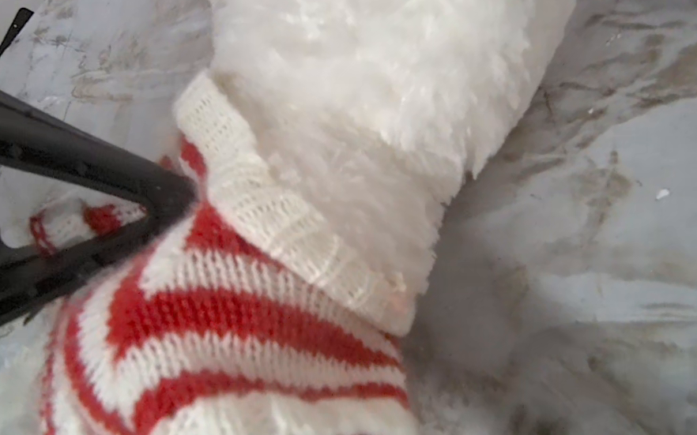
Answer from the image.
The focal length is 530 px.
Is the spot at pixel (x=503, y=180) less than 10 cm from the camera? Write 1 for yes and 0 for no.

0

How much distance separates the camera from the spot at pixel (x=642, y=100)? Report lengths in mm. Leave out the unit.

174

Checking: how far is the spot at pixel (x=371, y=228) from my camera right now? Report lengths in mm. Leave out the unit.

128

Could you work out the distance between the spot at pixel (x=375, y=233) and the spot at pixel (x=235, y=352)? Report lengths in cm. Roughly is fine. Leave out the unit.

4

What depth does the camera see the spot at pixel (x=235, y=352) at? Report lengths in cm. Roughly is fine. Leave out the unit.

10

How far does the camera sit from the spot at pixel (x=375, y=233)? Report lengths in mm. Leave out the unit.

128

